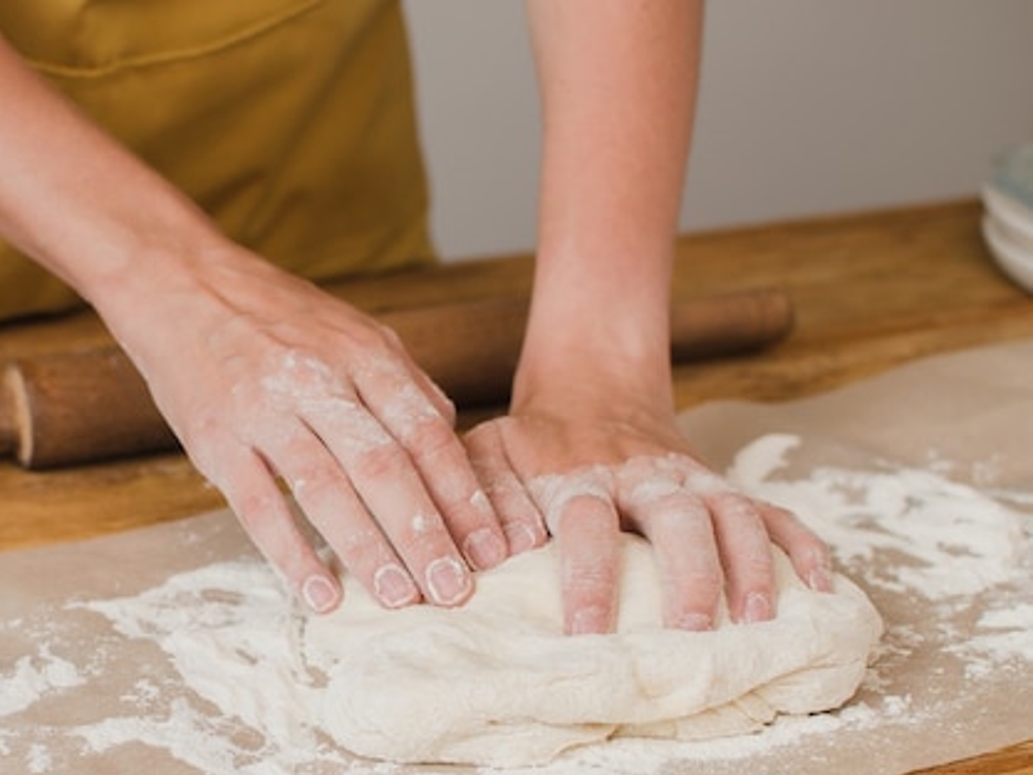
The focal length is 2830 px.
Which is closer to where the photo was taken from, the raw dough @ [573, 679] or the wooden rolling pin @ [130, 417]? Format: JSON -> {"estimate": "raw dough"}
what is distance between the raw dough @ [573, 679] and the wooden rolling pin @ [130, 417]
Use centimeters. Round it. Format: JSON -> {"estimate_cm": 31}
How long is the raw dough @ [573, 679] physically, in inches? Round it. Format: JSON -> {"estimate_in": 8}
